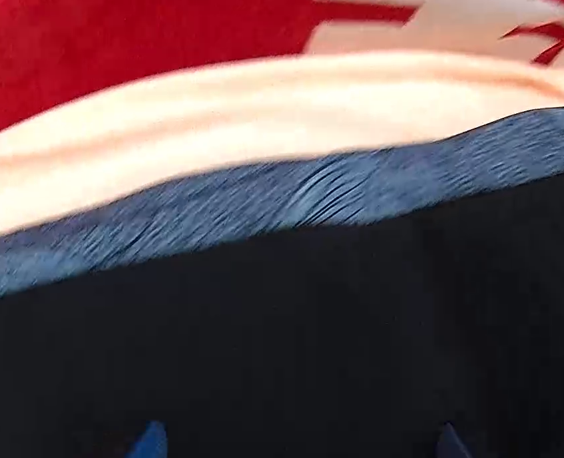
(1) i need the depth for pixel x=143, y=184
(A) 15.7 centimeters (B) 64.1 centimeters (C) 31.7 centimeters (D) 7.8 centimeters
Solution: A
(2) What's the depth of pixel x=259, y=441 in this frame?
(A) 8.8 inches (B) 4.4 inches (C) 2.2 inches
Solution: B
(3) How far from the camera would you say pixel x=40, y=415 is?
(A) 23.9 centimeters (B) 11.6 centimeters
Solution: B
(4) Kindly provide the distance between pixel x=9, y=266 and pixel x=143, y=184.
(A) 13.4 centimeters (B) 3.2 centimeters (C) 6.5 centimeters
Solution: C
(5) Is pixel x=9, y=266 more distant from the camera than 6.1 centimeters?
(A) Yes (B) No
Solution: A
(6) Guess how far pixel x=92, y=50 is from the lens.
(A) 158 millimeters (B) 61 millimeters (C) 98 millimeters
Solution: A
